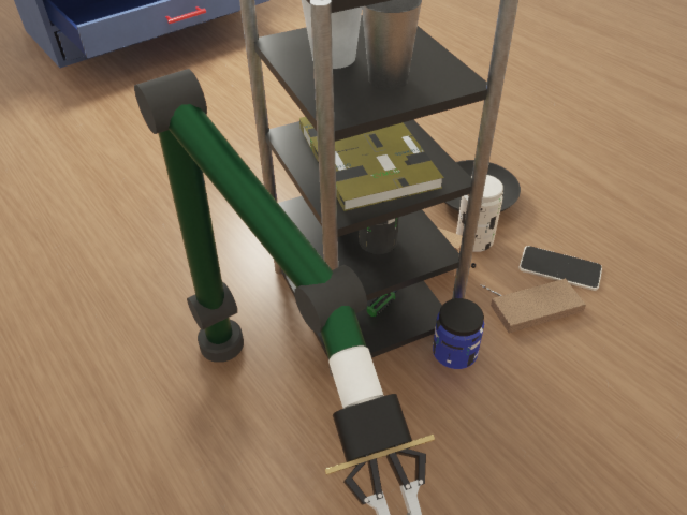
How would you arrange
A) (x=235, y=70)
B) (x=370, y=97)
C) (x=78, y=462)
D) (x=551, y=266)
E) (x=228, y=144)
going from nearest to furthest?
1. (x=228, y=144)
2. (x=370, y=97)
3. (x=78, y=462)
4. (x=551, y=266)
5. (x=235, y=70)

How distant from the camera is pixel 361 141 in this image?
3.284 ft

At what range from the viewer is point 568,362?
1130mm

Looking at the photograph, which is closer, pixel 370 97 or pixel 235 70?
pixel 370 97

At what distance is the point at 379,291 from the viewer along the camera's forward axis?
40.23 inches

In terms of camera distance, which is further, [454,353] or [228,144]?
[454,353]

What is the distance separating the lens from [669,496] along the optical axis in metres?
0.95

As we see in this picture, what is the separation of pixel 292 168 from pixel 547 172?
0.78m

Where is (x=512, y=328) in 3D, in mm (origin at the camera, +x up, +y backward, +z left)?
(-132, -1171, -312)

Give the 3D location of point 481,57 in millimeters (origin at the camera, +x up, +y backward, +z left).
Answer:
(607, -1923, -418)

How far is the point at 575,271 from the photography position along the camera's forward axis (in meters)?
1.27

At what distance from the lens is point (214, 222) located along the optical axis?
1408 mm

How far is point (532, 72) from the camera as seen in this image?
6.084 feet

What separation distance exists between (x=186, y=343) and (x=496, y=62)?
732 mm

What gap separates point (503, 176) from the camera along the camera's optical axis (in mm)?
1462

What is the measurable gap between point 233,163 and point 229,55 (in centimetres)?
133.0

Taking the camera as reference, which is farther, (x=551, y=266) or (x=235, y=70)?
(x=235, y=70)

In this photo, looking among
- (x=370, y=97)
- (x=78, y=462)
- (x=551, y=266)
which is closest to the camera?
(x=370, y=97)

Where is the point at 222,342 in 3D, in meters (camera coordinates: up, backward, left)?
(-0.152, -1.126, 0.214)

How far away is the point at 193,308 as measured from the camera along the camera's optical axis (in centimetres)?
105.9

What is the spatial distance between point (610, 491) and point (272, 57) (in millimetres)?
819

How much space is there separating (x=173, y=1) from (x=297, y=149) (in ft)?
3.21

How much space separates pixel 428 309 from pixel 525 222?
352 mm
